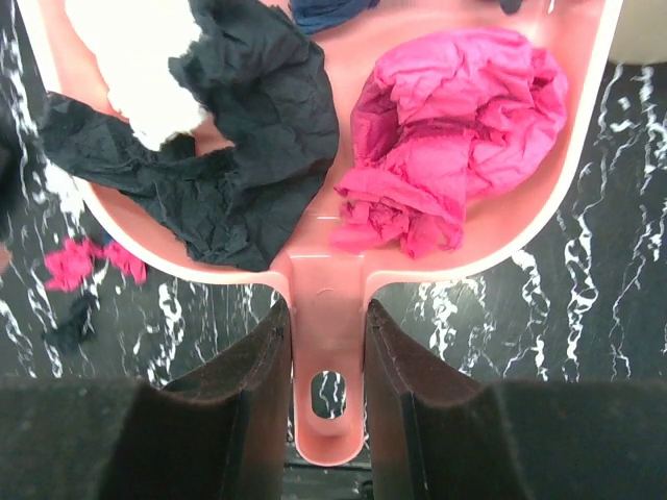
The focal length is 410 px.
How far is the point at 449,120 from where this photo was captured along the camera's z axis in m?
0.11

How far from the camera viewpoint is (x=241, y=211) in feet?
0.40

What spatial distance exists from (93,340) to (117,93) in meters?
0.47

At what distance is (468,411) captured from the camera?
0.133 ft

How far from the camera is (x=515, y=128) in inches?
4.23

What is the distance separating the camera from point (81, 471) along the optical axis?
3.0cm

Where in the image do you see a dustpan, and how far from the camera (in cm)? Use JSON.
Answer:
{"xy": [575, 115], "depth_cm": 10.6}

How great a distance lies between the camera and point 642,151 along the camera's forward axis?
0.39m

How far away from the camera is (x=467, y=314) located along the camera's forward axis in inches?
17.23

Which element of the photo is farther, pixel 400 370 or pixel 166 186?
pixel 166 186

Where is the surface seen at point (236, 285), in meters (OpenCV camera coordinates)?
(-0.109, 0.035, 0.456)

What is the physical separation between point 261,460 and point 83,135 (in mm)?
93

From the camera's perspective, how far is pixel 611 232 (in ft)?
1.33

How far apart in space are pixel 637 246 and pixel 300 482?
1.529 ft

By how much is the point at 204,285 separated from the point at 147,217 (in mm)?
348

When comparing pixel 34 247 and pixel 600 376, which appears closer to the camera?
pixel 600 376

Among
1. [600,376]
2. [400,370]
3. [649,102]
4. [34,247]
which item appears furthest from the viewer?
[34,247]

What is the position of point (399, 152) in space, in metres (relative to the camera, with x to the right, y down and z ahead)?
(0.018, -0.027, 0.110)
